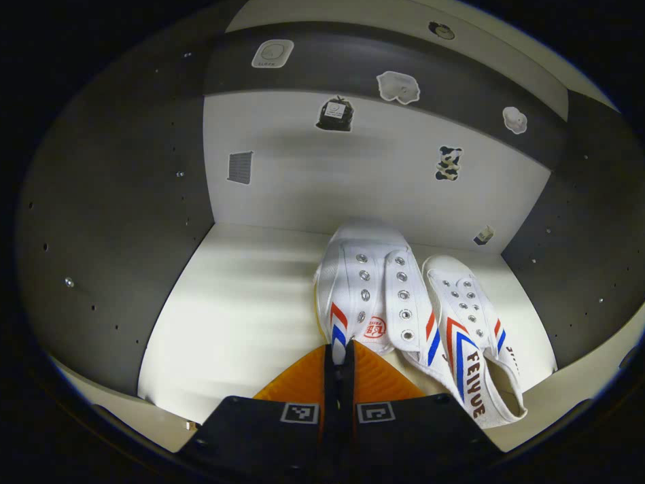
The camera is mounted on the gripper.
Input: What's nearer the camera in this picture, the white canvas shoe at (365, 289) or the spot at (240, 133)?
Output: white canvas shoe at (365, 289)
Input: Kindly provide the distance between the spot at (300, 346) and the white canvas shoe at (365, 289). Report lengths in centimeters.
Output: 8.6
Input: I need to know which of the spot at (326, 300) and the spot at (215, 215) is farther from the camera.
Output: spot at (215, 215)
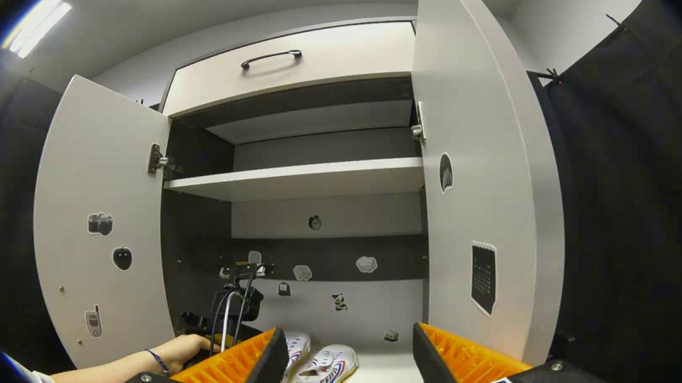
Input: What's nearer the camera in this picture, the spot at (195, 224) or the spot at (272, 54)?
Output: spot at (272, 54)
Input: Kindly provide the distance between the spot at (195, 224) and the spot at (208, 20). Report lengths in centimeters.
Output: 246.0
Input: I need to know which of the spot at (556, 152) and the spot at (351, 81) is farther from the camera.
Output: spot at (556, 152)
